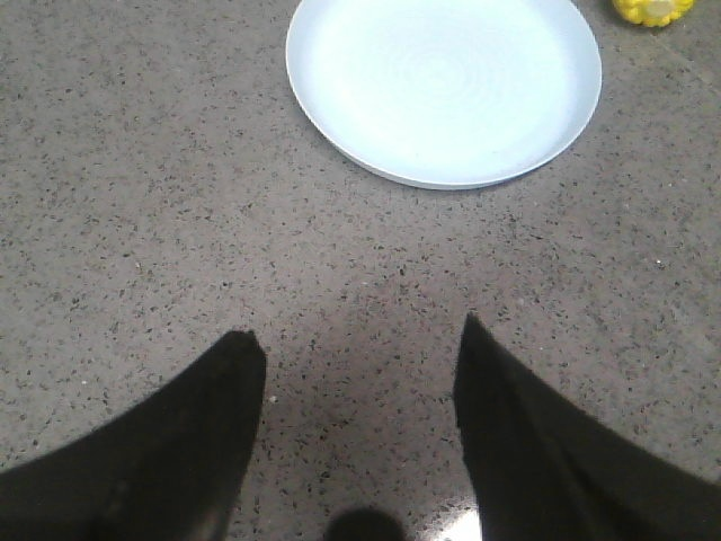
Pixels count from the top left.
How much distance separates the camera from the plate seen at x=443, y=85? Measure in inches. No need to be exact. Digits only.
13
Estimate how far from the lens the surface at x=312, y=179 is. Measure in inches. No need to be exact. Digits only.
12
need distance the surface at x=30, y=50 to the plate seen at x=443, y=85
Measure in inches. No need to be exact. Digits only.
10
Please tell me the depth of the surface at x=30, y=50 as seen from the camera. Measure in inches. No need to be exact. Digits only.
13
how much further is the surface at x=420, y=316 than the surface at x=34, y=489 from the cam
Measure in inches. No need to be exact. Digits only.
8
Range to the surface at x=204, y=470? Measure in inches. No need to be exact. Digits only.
4
